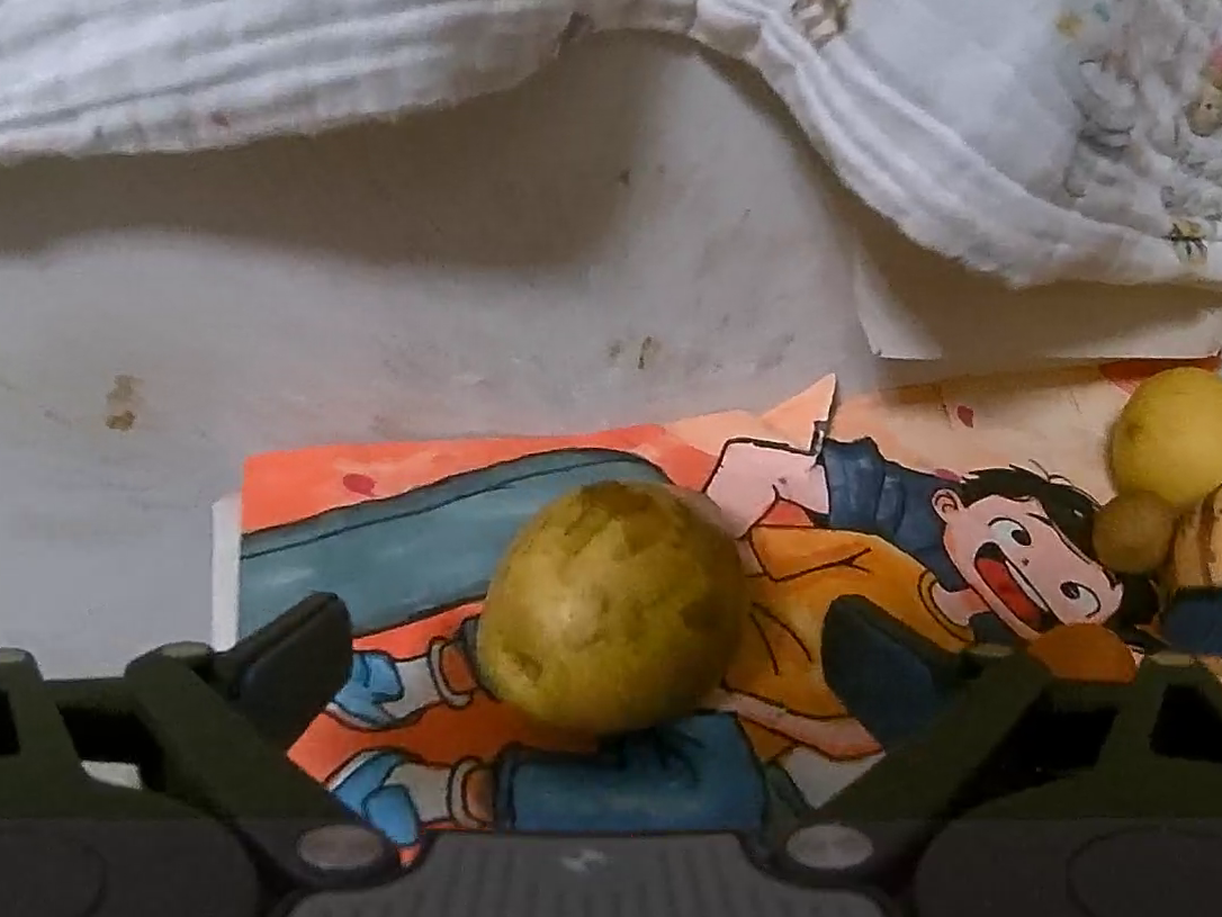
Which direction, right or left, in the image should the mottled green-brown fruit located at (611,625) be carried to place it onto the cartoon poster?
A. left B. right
B
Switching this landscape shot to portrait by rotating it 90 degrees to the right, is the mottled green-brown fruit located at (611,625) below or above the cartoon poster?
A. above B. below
A
